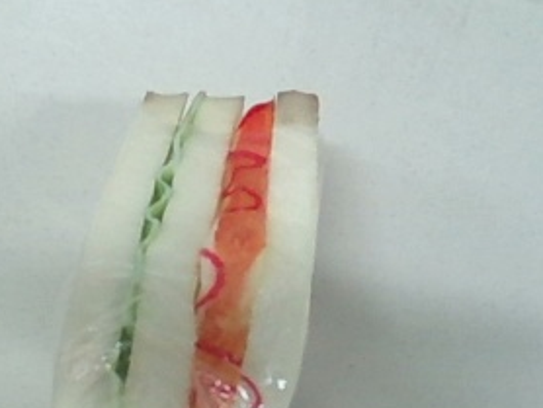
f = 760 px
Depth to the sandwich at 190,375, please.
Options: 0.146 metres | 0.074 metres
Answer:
0.146 metres
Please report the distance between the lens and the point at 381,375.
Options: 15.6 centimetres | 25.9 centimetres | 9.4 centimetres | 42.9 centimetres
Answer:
25.9 centimetres
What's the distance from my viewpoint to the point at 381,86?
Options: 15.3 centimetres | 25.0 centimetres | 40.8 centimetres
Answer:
25.0 centimetres
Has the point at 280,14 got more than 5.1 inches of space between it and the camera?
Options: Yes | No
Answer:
Yes
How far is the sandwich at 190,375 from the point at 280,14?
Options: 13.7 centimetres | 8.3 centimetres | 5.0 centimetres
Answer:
13.7 centimetres
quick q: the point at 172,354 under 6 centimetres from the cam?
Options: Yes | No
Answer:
No
